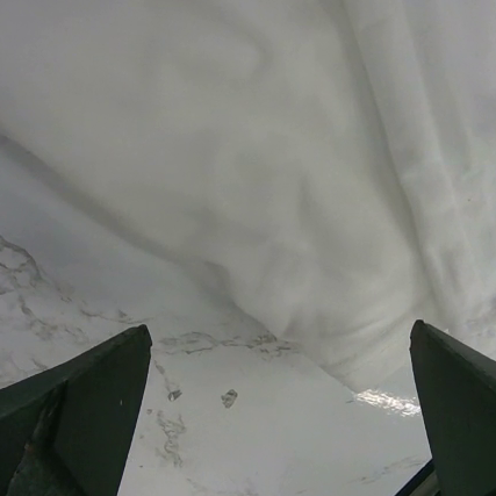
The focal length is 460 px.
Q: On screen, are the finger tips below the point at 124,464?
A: no
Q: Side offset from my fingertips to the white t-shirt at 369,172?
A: right by 3.3 cm
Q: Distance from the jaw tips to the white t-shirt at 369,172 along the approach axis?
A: around 5.3 cm
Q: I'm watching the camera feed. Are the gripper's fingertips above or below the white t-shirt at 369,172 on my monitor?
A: below
